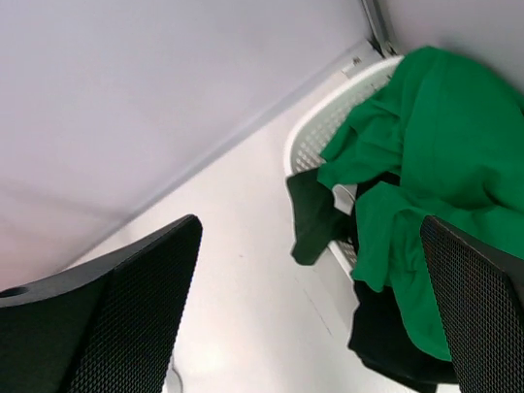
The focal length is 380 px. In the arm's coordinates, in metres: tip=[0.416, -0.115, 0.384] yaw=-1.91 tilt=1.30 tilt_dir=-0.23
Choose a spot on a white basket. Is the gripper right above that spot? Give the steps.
White basket: at (319, 129)
Spot straight below the gripper: (402, 279)
Offset right in the picture: about -0.106 m
Offset up in the picture: about 0.214 m
Picture right, in the arm's axes = (cos(yaw), sin(yaw)) = (cos(-1.91), sin(-1.91)) = (-0.333, -0.943)
Picture up, in the arm's axes = (-sin(yaw), cos(yaw)) = (0.943, -0.333)
Move = offset right * picture right + offset up * picture up = -0.106 * (-0.333, -0.943) + 0.214 * (0.943, -0.333) = (0.237, 0.029) m
New position = tip + move = (0.416, -0.115) + (0.237, 0.029) = (0.653, -0.086) m
Length of the move = sqrt(0.237^2 + 0.029^2) = 0.239 m
Lined up (within 0.02 m)? 0.239 >= 0.02, so no
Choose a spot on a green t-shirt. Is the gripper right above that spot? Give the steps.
Green t-shirt: at (466, 153)
Spot straight below the gripper: (402, 279)
Offset right in the picture: about 0.069 m
Offset up in the picture: about 0.105 m
Picture right, in the arm's axes = (cos(yaw), sin(yaw)) = (cos(-1.91), sin(-1.91)) = (-0.333, -0.943)
Picture up, in the arm's axes = (-sin(yaw), cos(yaw)) = (0.943, -0.333)
Move = offset right * picture right + offset up * picture up = 0.069 * (-0.333, -0.943) + 0.105 * (0.943, -0.333) = (0.076, -0.100) m
New position = tip + move = (0.416, -0.115) + (0.076, -0.100) = (0.492, -0.215) m
Length of the move = sqrt(0.076^2 + (-0.100)^2) = 0.126 m
Lined up (within 0.02 m)? 0.126 >= 0.02, so no
